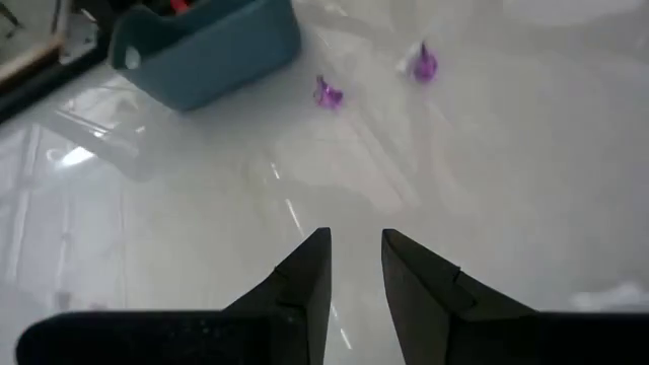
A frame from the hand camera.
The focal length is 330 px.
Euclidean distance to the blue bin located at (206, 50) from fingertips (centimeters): 20.7
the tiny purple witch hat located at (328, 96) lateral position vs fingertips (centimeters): left by 1.0
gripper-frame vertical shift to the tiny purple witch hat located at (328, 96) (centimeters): up by 3.4
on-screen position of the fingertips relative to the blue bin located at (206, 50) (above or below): below
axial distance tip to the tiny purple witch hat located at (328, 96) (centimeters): 15.8
